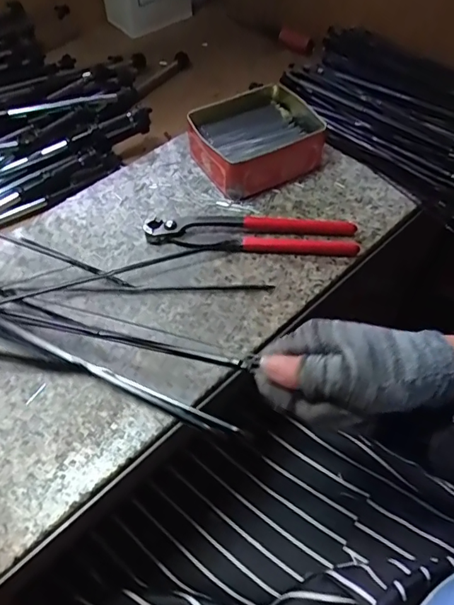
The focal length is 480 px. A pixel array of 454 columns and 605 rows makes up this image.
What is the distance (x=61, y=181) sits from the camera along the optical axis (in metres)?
0.51

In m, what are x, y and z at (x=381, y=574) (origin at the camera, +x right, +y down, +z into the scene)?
(0.123, 0.216, 0.383)

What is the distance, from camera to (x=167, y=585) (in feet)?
1.45

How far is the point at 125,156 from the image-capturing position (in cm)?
58.7

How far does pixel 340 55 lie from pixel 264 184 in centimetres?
24.3

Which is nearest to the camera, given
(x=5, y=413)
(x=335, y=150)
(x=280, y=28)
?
(x=5, y=413)

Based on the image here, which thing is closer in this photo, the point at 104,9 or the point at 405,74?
the point at 405,74

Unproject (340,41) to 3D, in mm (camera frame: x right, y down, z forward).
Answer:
(142, -328, 605)

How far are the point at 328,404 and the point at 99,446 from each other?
0.17 m

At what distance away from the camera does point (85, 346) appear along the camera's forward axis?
39.3 centimetres

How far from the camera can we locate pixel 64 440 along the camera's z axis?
13.77 inches

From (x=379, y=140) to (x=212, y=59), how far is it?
315mm

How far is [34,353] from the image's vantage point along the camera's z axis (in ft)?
1.27

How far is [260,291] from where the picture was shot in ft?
1.40

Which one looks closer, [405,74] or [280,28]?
[405,74]

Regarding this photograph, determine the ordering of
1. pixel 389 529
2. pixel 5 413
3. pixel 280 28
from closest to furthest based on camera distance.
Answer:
pixel 5 413 → pixel 389 529 → pixel 280 28

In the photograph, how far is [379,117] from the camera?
536mm

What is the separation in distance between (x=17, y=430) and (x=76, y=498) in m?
0.07

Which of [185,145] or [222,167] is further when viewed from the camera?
[185,145]

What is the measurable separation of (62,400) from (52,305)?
0.09 metres

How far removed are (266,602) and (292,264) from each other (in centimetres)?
30.1

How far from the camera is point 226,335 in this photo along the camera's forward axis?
401 millimetres

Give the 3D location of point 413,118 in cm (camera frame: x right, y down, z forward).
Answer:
(20.3, -20.0, 52.3)
